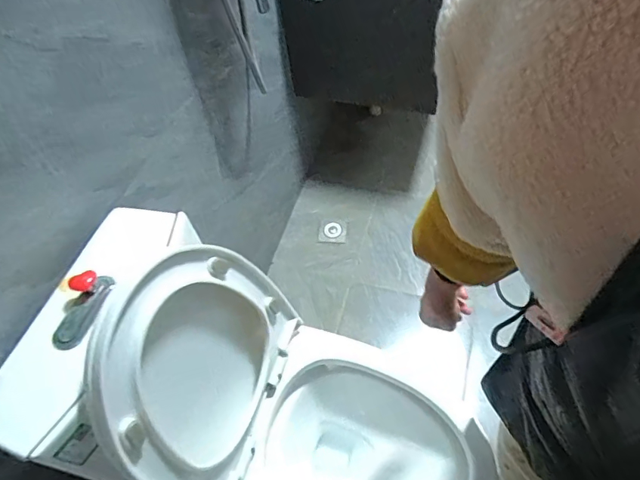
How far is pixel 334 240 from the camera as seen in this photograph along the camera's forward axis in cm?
156.2

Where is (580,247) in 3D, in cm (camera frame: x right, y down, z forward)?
(12.9, 0.4, 22.3)

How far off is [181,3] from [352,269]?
93.5cm

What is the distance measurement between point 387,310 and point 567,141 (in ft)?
4.180

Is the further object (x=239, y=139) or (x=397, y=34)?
(x=397, y=34)

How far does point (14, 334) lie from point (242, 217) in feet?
2.190

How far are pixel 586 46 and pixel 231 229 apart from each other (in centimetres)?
108.5

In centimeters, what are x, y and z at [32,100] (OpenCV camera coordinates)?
(-35.9, -17.5, 58.1)

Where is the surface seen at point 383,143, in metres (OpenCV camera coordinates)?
(0.247, -0.373, 1.763)

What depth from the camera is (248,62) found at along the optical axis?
1.100m

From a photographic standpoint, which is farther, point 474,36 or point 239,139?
point 239,139

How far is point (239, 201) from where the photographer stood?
1201 millimetres

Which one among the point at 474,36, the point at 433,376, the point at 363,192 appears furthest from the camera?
the point at 363,192

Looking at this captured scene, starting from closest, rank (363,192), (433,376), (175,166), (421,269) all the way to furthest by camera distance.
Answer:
(175,166) < (433,376) < (421,269) < (363,192)

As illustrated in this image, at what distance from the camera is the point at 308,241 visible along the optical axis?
1.560 metres

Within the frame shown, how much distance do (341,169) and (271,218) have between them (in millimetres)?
425

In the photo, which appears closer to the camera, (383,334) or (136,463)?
(136,463)

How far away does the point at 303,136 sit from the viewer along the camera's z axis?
158.1 cm

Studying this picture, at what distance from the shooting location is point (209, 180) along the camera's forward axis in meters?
1.044

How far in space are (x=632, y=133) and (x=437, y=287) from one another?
1.506 ft

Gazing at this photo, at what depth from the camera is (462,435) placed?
2.695 ft

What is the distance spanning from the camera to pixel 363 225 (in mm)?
1590

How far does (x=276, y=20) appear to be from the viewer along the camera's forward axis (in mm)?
1173
